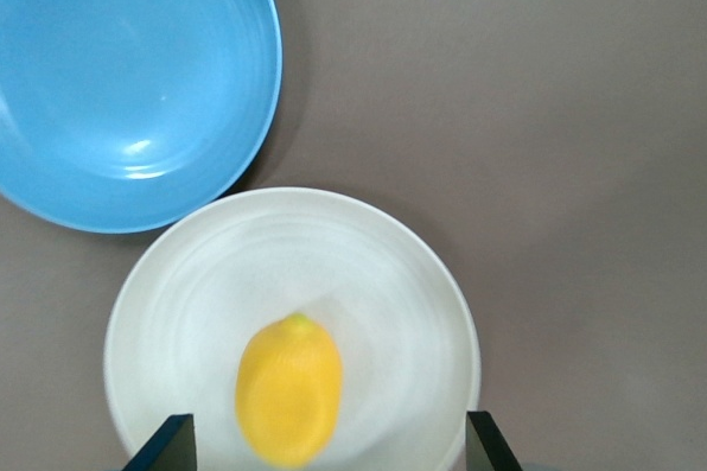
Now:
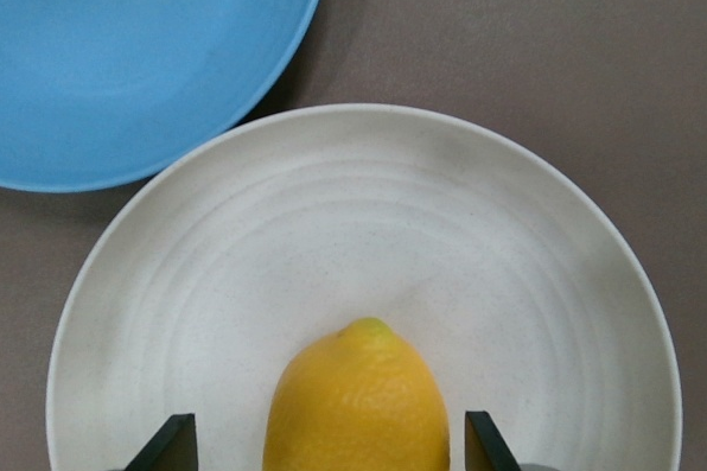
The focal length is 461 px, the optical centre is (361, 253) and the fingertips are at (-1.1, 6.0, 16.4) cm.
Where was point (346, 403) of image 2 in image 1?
[279, 362]
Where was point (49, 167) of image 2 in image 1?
[100, 215]
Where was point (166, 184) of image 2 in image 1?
[177, 231]
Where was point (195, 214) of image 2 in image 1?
[195, 244]
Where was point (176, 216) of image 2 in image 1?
[182, 247]
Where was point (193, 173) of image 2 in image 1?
[194, 223]
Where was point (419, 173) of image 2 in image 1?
[335, 223]
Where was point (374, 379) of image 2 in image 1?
[295, 349]
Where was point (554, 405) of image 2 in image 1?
[417, 365]
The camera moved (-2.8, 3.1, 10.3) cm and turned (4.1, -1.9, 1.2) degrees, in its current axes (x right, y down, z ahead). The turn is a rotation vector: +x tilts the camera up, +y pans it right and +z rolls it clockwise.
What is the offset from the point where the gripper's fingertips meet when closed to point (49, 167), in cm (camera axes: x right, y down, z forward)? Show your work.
In image 1: (100, 215)
Lens distortion: small
With the camera's turn undone = (100, 215) rotated by (-4.1, 1.9, -1.2) degrees = (120, 254)
Disparity in y = 254 - 167 = 87 px
Pixels from centre = 254 - 253 = 1 px
Depth = (focal length * move down - pixels from centre * move ahead) / disparity = (461 * 3.1 - 1 * 10.3) / 87 = (1429.1 - 10.3) / 87 = 1418.8 / 87 = 16.3 cm
Right of the camera: about -11.2 cm
Down from the camera: about -3.1 cm
Offset = (right, down, depth) - fingertips = (-11.2, -3.1, 16.3) - (-1.1, 6.0, 16.4) = (-10.1, -9.1, -0.1) cm
Between the fingers? no
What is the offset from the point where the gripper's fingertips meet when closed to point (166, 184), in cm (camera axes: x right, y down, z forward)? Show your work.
In image 1: (177, 231)
Lens distortion: small
With the camera's turn undone = (177, 231) rotated by (-4.1, 1.9, -1.2) degrees = (195, 268)
Disparity in y = 268 - 184 = 84 px
Pixels from centre = 268 - 253 = 15 px
Depth = (focal length * move down - pixels from centre * move ahead) / disparity = (461 * 3.1 - 15 * 10.3) / 84 = (1429.1 - 154.5) / 84 = 1274.6 / 84 = 15.2 cm
Right of the camera = (x - centre x) * depth / focal length = (166 - 361) * 15.2 / 461 = -6.4 cm
Down from the camera = (y - centre y) * depth / focal length = (184 - 253) * 15.2 / 461 = -2.3 cm
Offset = (right, down, depth) - fingertips = (-6.4, -2.3, 15.2) - (-1.1, 6.0, 16.4) = (-5.3, -8.3, -1.2) cm
Between the fingers? no
